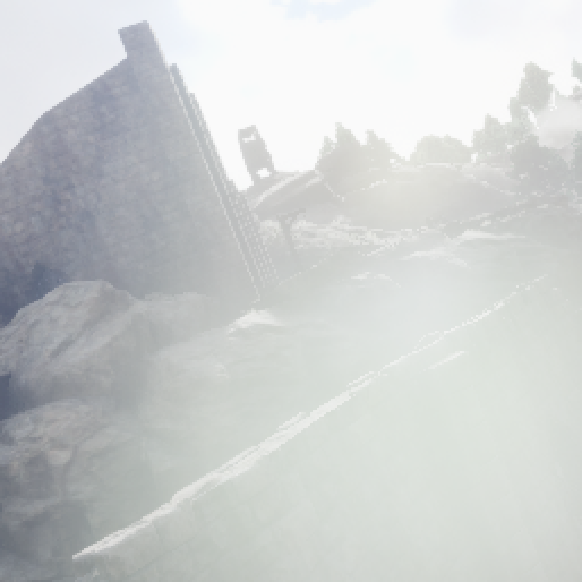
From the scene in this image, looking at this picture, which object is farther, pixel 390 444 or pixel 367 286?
pixel 367 286

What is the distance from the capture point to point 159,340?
980 inches

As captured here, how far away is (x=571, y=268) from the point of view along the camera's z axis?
99.7ft

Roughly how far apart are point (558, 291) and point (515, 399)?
18.0 ft

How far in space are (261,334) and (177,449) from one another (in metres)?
4.51

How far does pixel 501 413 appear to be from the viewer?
48.7 ft

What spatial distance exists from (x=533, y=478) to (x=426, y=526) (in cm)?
425

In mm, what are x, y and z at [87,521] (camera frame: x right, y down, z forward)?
(-5277, 6161, 21371)

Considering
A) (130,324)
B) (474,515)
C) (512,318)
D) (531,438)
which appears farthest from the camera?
(130,324)

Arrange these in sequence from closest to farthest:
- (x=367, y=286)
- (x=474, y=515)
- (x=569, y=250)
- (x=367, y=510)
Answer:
1. (x=367, y=510)
2. (x=474, y=515)
3. (x=367, y=286)
4. (x=569, y=250)

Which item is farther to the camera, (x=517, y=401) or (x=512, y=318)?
(x=512, y=318)

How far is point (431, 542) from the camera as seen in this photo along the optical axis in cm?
1167

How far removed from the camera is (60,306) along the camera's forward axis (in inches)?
1031

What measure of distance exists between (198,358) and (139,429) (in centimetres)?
258

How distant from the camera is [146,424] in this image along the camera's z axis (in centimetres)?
2270

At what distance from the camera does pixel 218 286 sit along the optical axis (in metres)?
30.7

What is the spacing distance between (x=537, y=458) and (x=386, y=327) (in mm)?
11064

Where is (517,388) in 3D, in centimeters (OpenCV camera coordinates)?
(509, 217, 1575)

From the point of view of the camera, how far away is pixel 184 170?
30.8 meters

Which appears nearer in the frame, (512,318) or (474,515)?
(474,515)

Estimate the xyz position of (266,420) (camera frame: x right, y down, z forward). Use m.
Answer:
(-0.57, 3.81, 22.50)

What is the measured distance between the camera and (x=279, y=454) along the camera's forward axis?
9.86 meters

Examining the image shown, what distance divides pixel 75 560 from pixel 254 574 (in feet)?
6.60
